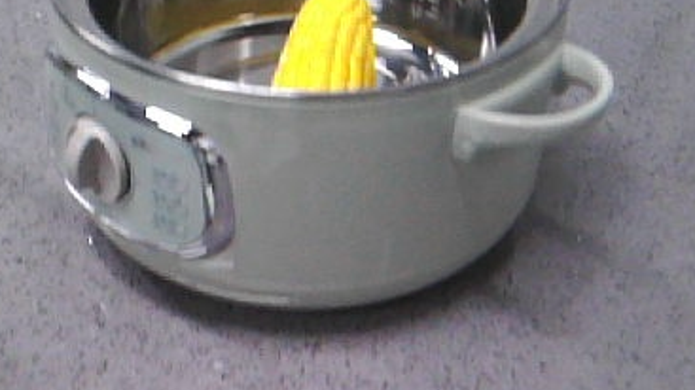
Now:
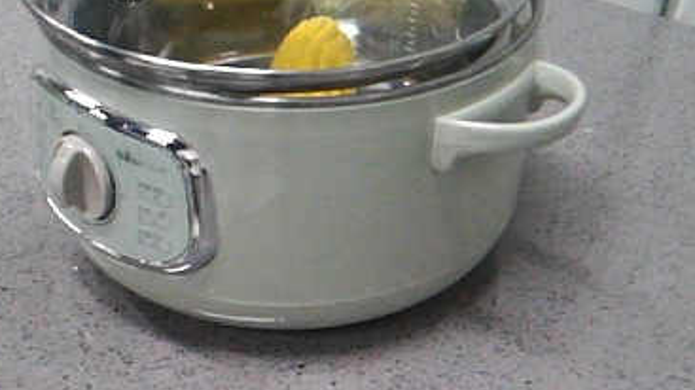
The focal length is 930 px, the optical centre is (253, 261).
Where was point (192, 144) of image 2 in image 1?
[207, 133]
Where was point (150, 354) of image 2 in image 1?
[165, 331]
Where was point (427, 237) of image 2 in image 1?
[444, 221]
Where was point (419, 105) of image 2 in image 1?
[441, 96]
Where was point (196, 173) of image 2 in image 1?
[211, 162]
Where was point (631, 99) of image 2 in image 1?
[656, 60]
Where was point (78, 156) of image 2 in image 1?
[93, 141]
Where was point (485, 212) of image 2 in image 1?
[504, 194]
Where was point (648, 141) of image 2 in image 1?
[672, 106]
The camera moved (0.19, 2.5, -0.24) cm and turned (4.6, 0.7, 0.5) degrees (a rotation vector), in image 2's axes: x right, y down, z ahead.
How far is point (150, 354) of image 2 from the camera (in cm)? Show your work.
In image 1: (165, 331)
Lens distortion: small
Without the rotation = (165, 331) rotated by (-4.6, -0.7, -0.5) degrees = (154, 408)
Disparity in y = 408 − 354 = 54 px
Pixels from centre = 408 − 261 = 147 px
Depth = (focal length × move down − pixels from centre × move ahead) / disparity = (930 × 2.5 − 147 × (-0.24)) / 54 = (2325 − (-35.28)) / 54 = 2360.28 / 54 = 43.7 cm
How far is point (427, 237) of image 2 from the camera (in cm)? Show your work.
In image 1: (444, 221)
Lens distortion: small
Without the rotation = (444, 221) rotated by (-4.6, -0.7, -0.5) degrees = (432, 294)
Disparity in y = 294 − 237 = 57 px
Pixels from centre = 294 − 261 = 33 px
Depth = (focal length × move down − pixels from centre × move ahead) / disparity = (930 × 2.5 − 33 × (-0.24)) / 57 = (2325 − (-7.92)) / 57 = 2332.92 / 57 = 40.9 cm
